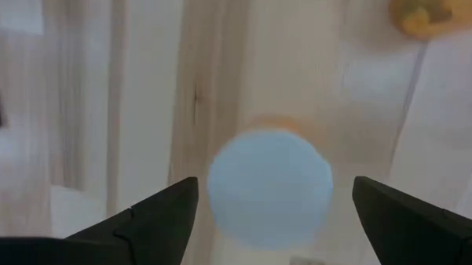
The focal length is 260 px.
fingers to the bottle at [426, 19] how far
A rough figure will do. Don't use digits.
Eleven centimetres.
